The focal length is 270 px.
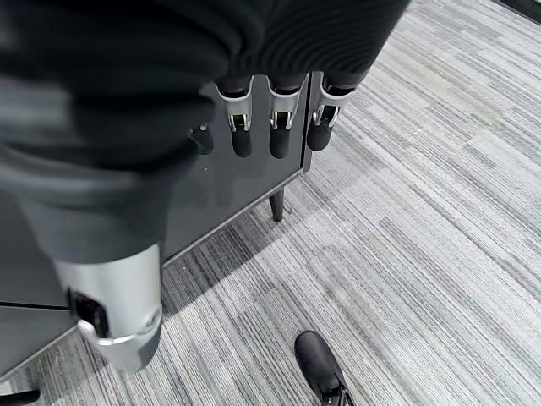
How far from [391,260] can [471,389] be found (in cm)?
26.0

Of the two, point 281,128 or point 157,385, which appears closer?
point 281,128

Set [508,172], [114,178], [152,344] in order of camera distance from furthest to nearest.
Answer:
1. [508,172]
2. [152,344]
3. [114,178]

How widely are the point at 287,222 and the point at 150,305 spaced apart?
0.566 m

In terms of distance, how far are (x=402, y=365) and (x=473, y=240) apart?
316 mm

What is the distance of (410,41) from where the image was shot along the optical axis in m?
0.862

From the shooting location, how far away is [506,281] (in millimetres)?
538

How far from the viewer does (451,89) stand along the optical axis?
2.534 ft

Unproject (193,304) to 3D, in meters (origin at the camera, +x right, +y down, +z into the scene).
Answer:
(-0.142, 0.195, 0.578)

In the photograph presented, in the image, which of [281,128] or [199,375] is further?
[199,375]

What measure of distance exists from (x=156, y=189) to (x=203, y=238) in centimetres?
36.0

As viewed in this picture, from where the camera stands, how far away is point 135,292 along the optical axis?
0.077m

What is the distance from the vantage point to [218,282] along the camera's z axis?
1.946 ft

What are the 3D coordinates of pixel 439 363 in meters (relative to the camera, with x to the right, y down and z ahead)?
(0.343, 0.276, 0.493)

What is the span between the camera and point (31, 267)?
0.242 m

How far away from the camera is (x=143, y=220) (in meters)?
0.070

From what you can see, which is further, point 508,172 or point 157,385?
point 508,172

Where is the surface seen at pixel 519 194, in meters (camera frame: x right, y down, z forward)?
(0.619, -0.053, 0.615)

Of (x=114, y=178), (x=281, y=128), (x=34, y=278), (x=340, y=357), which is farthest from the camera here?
(x=340, y=357)

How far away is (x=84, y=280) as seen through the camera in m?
0.068

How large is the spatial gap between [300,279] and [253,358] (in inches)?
7.29

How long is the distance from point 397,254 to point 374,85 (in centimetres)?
53.3

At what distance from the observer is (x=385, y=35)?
7.5cm
